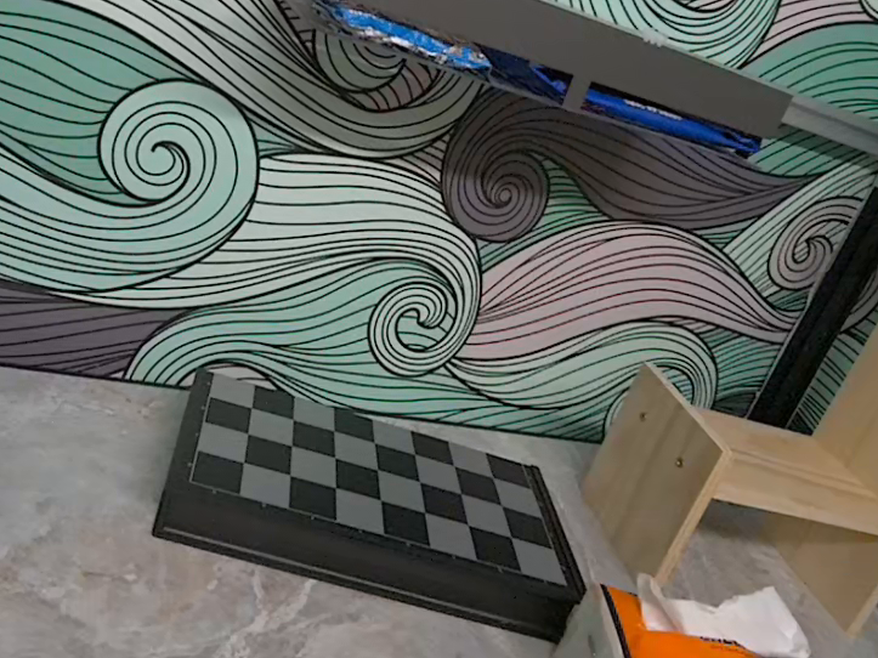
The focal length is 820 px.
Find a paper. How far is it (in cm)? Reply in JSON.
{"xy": [751, 620], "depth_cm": 52.6}
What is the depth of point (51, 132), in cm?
64.8
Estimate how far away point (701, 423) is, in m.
0.663
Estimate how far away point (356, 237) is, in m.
0.764
